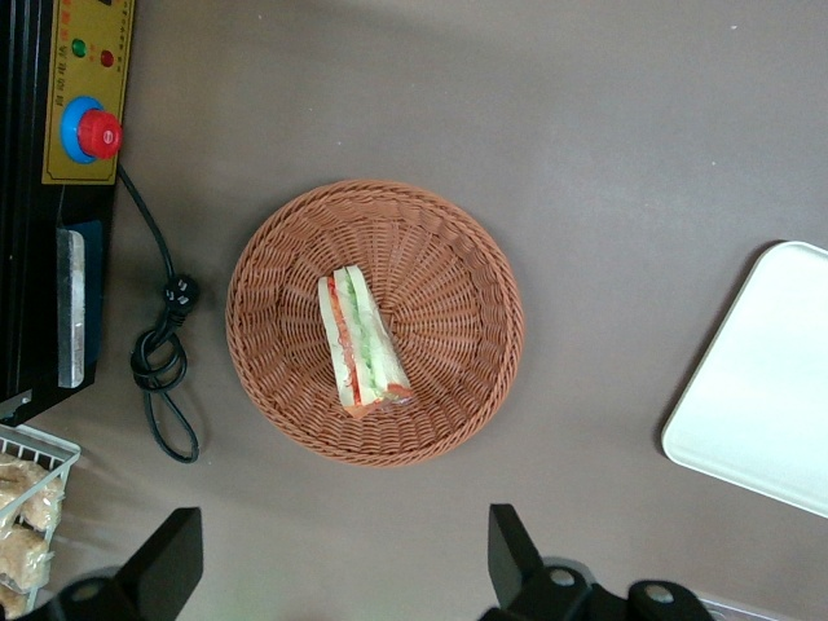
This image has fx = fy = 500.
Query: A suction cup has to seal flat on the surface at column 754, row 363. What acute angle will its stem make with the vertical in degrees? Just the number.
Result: 0
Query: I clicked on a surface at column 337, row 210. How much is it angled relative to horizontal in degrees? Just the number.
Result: 58
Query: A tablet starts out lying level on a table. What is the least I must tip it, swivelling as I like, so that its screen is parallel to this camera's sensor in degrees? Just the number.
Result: 14
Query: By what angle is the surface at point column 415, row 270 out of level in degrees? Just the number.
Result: 6
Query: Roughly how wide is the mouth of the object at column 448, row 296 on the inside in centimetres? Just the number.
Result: 27.3
